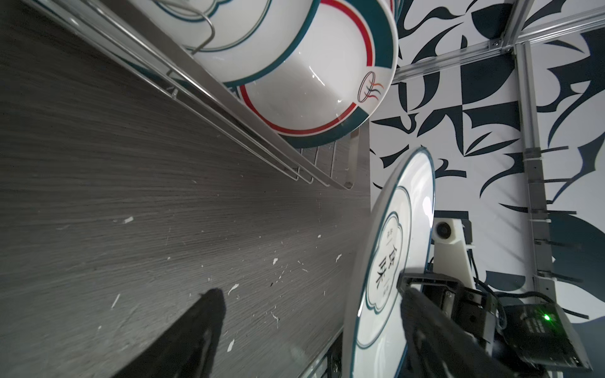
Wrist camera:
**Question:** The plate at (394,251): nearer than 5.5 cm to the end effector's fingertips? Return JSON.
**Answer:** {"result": false}

